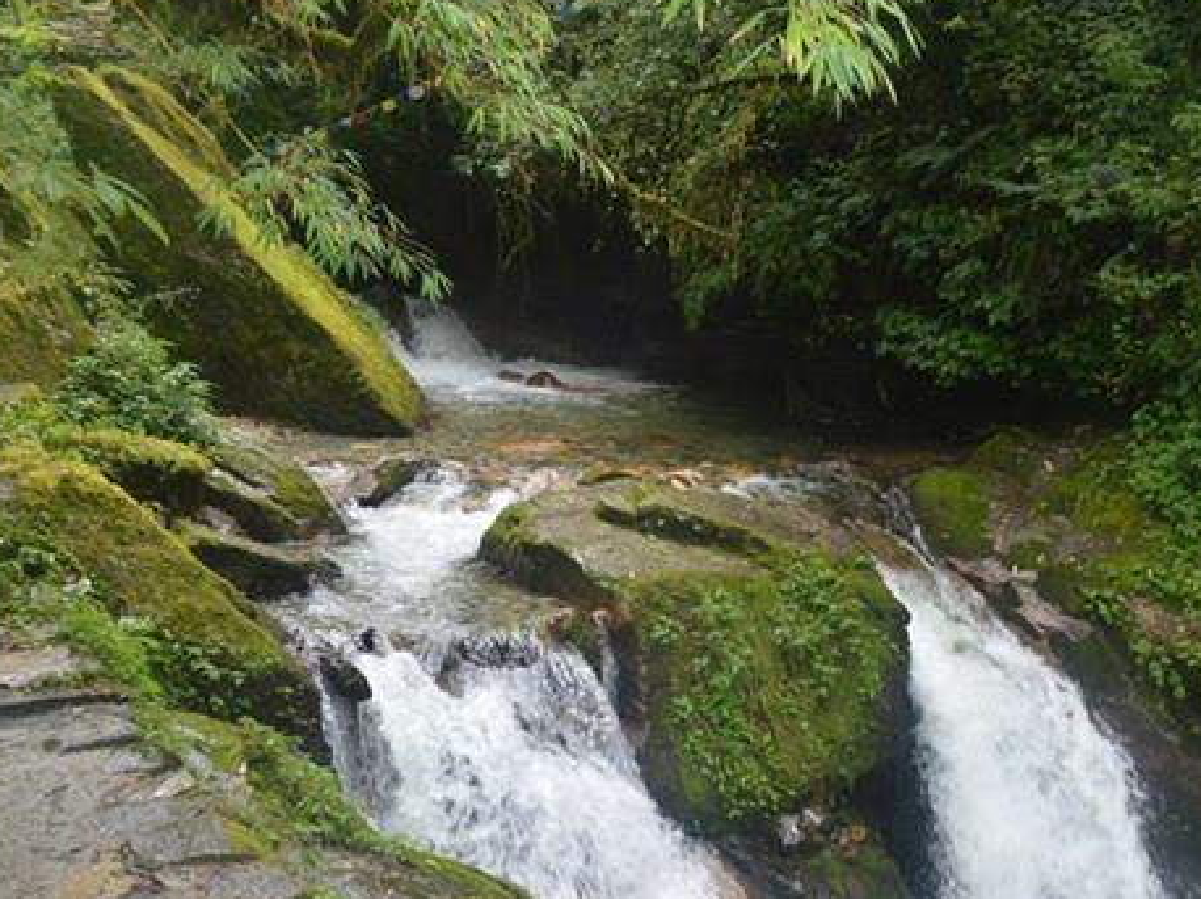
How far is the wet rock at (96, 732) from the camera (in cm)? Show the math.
Opposite edges: (53, 737), (136, 725)
Real size ≈ 31.7 cm
Size in the image = √((136 - 53)² + (737 - 725)²) = 84 px
Focal length ≈ 1180 px
Depth = focal length · real size / size in the image = 1180 · 31.7 / 84 = 445.3 cm
